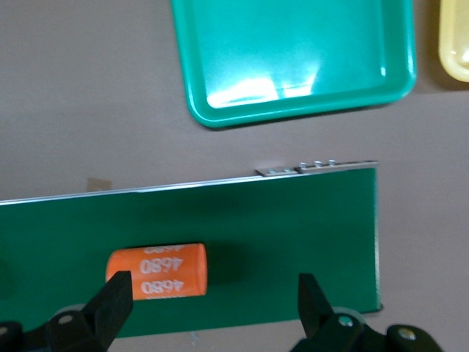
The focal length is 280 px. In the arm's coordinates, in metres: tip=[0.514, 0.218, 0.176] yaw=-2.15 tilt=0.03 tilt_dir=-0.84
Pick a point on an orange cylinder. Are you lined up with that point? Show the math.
Orange cylinder: pixel (157, 270)
Spot straight below the gripper: (223, 229)
Error right in the image ≈ -0.055 m
Error up in the image ≈ -0.025 m
Image right, in the arm's axes = (cos(yaw), sin(yaw)) = (cos(-2.15), sin(-2.15)) = (-0.547, -0.837)
Image up, in the arm's axes = (-sin(yaw), cos(yaw)) = (0.837, -0.547)
Move = error right × image right + error up × image up = -0.055 × (-0.547, -0.837) + (-0.025) × (0.837, -0.547) = (0.009, 0.060) m
Goal = tip + move = (0.514, 0.218) + (0.009, 0.060) = (0.523, 0.278) m
Distance to move = √(0.009² + 0.060²) = 0.061 m
Lined up (within 0.02 m)? 0.061 ≥ 0.02, so no
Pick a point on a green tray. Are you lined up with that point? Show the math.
Green tray: pixel (292, 59)
Spot straight below the gripper: (223, 229)
Error right in the image ≈ 0.082 m
Error up in the image ≈ 0.180 m
Image right, in the arm's axes = (cos(yaw), sin(yaw)) = (cos(-2.15), sin(-2.15)) = (-0.547, -0.837)
Image up, in the arm's axes = (-sin(yaw), cos(yaw)) = (0.837, -0.547)
Move = error right × image right + error up × image up = 0.082 × (-0.547, -0.837) + 0.180 × (0.837, -0.547) = (0.106, -0.167) m
Goal = tip + move = (0.514, 0.218) + (0.106, -0.167) = (0.620, 0.051) m
Distance to move = √(0.106² + (-0.167)²) = 0.198 m
Lined up (within 0.02 m)? 0.198 ≥ 0.02, so no
